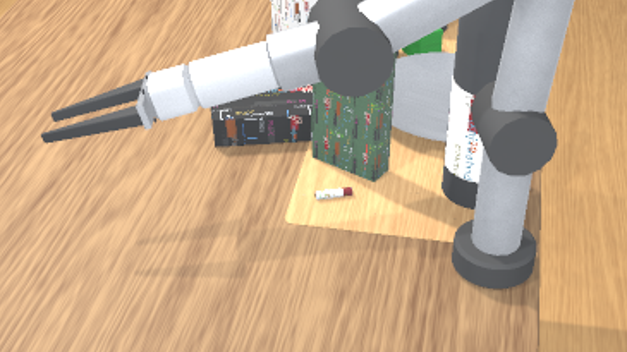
far object the spot at pixel column 409, row 64 vs the spot at pixel column 581, row 84: The spot at pixel column 581, row 84.
distance the spot at pixel column 409, row 64 to the spot at pixel column 438, row 52: 0.07 meters.
sensor-to-spot at pixel column 420, row 97 distance: 1.39 meters.
the spot at pixel column 420, row 97 / the spot at pixel column 576, row 83 distance: 1.57 meters.
the spot at pixel column 382, row 213 to the spot at pixel column 581, row 84 dist: 1.81 meters.
the spot at pixel column 380, row 105 depth: 1.17 meters.
camera depth of the spot at pixel column 576, row 83: 2.83 meters.
depth order the spot at pixel column 382, row 213 vs the spot at pixel column 438, row 52 - farther: The spot at pixel column 438, row 52.
